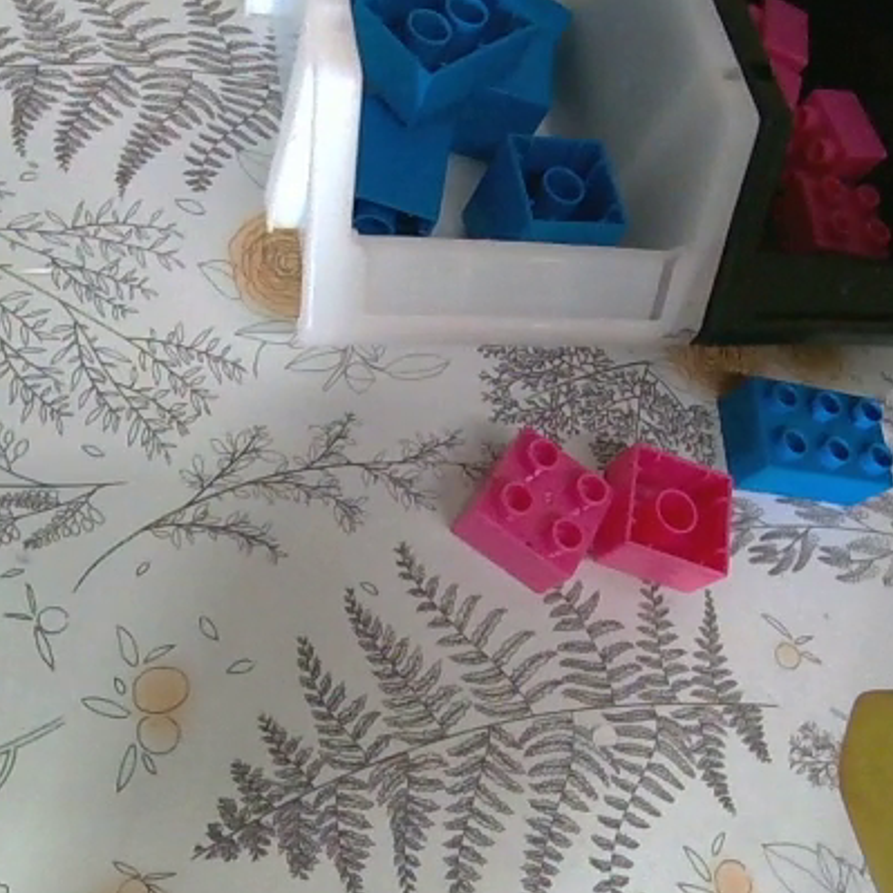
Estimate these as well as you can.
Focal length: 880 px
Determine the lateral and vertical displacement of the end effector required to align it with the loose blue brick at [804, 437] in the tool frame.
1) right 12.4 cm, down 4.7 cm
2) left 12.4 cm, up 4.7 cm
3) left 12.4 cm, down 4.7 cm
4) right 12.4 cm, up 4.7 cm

1

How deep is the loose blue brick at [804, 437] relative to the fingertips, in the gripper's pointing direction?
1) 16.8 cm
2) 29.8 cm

1

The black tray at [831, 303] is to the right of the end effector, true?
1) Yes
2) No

1

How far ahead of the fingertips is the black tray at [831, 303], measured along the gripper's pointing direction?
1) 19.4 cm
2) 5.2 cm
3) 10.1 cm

1

